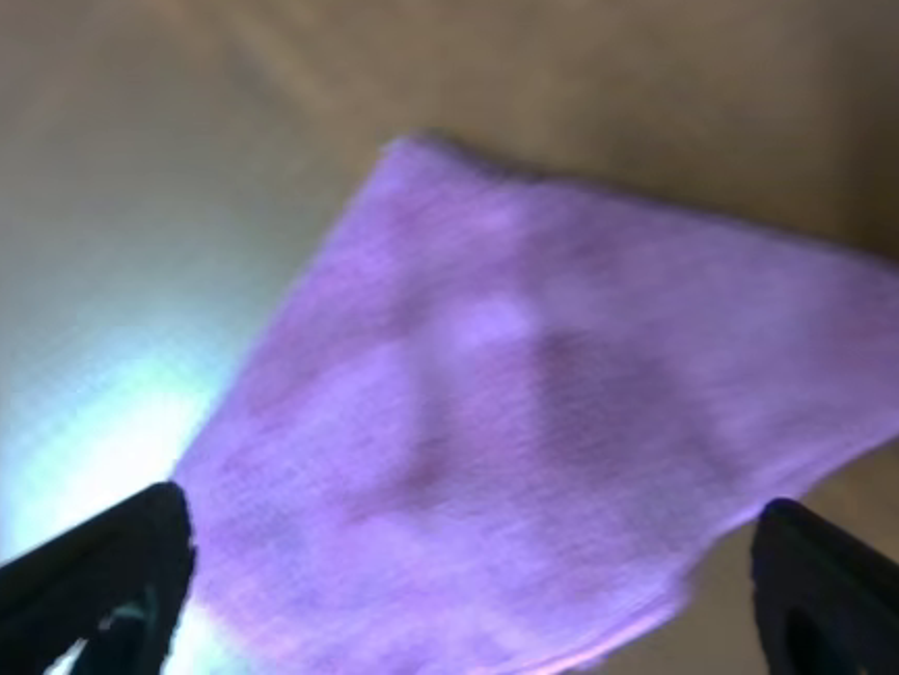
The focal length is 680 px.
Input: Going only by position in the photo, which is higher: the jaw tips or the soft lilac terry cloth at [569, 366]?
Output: the soft lilac terry cloth at [569, 366]
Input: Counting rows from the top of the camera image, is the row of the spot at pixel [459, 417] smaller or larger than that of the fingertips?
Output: smaller
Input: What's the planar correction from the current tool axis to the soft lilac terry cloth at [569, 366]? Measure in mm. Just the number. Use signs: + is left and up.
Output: (-34, -47)
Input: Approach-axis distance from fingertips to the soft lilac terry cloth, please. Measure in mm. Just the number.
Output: 131
